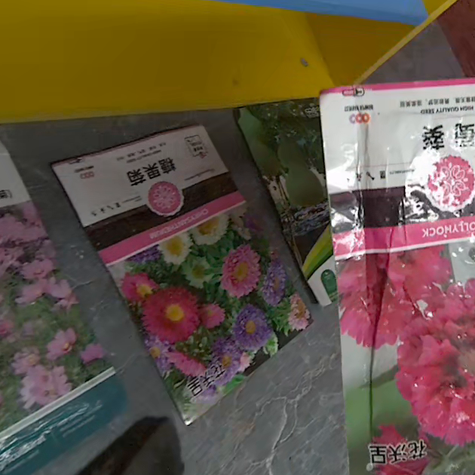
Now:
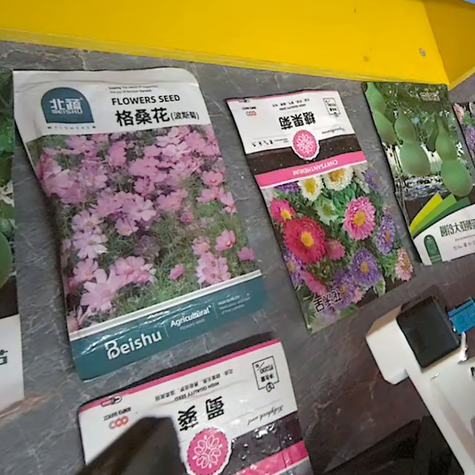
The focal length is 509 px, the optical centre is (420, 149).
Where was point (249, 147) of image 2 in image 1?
[88, 217]
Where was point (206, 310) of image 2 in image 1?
[40, 438]
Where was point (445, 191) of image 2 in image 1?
hidden
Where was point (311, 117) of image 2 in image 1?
[169, 165]
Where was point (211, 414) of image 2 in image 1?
out of view
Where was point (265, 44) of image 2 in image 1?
[99, 86]
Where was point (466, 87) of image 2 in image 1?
hidden
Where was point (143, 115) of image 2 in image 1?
out of view
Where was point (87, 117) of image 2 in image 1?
out of view
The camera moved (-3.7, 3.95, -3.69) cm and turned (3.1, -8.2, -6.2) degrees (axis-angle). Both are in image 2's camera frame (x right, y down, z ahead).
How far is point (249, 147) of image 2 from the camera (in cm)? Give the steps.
Same point in image 1: (88, 217)
Lens distortion: small
Corrected for the turn = (88, 217) rotated by (-3.1, 8.2, 6.2) degrees = (175, 209)
Parallax in x = 175 − 249 = -74 px
Pixels from centre = 175 − 420 = -245 px
Depth = (focal length × move right − pixels from centre × move ahead) ÷ parallax = (509 × (-3.7) − (-245) × (-3.69)) ÷ (-74) = (-1883.3 − 904.05) ÷ (-74) = -2787.35 ÷ (-74) = 37.7 cm
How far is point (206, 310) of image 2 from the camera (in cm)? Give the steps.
Same point in image 1: (40, 438)
Lens distortion: small, but non-square pixels can throw off triangulation
Depth ≈ 31.3 cm
